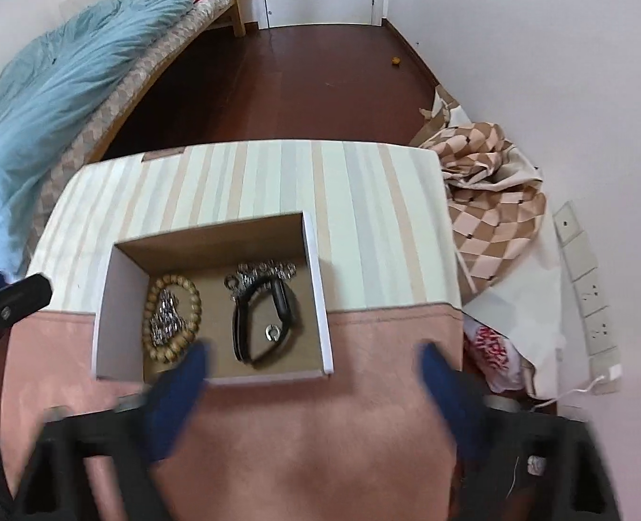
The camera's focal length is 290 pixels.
Prompt: Tell me: the spot at pixel (176, 130) or the spot at pixel (298, 469), which is nearer the camera?
Response: the spot at pixel (298, 469)

Prompt: Please identify which of the spot at pixel (484, 243) and the spot at pixel (396, 457) is nearest the camera.
Response: the spot at pixel (396, 457)

Prompt: How much is the distance from the spot at pixel (159, 455) to the spot at pixel (396, 457)?
Response: 20.5 centimetres

Prompt: Checking: how far is the spot at pixel (159, 455) from my camera right now?
Response: 6.0 centimetres

Prompt: is the spot at pixel (132, 296) further away than 10 centimetres from cam
Response: yes

Prompt: Give an estimate of the distance between the spot at pixel (132, 287) and the spot at pixel (132, 296).
Response: 0.8 centimetres

